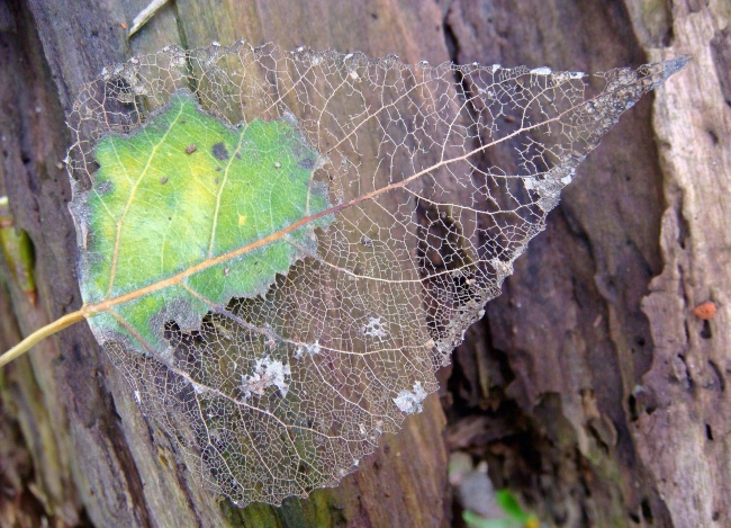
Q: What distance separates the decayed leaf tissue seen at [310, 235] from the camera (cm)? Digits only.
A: 9
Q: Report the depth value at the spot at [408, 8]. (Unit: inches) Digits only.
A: 4
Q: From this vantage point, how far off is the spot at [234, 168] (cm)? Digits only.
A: 8
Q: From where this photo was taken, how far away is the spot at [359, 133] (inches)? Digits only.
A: 4
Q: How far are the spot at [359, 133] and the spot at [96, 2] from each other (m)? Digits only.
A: 0.03
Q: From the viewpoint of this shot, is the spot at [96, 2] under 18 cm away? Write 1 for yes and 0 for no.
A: 1
